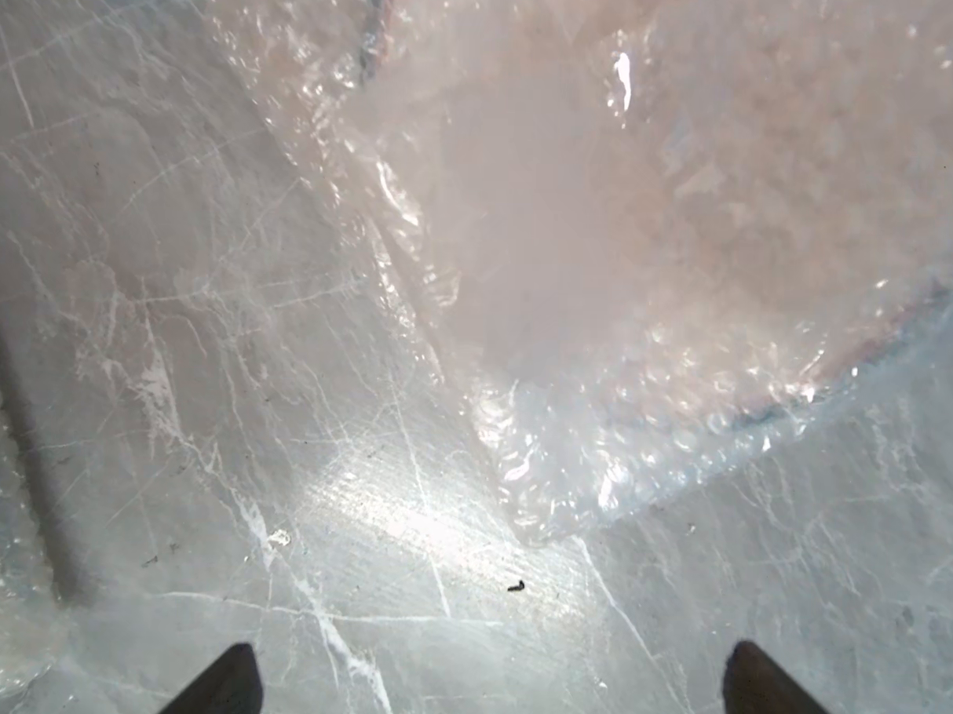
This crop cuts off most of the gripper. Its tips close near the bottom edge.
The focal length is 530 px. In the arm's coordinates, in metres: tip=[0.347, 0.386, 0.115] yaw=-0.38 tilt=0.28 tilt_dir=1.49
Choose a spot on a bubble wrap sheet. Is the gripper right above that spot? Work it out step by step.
Bubble wrap sheet: at (877, 107)
Where the gripper would land: (520, 466)
Offset right in the picture ~ 0.106 m
Offset up in the picture ~ 0.111 m
Picture right, in the arm's axes = (cos(yaw), sin(yaw)) = (cos(-0.38), sin(-0.38)) = (0.929, -0.371)
Picture up, in the arm's axes = (-sin(yaw), cos(yaw)) = (0.371, 0.929)
Move = offset right * picture right + offset up * picture up = 0.106 * (0.929, -0.371) + 0.111 * (0.371, 0.929) = (0.140, 0.064) m
New position = tip + move = (0.347, 0.386) + (0.140, 0.064) = (0.487, 0.450) m
Length of the move = sqrt(0.140**2 + 0.064**2) = 0.154 m
Lined up (within 0.02 m)? 0.154 >= 0.02, so no
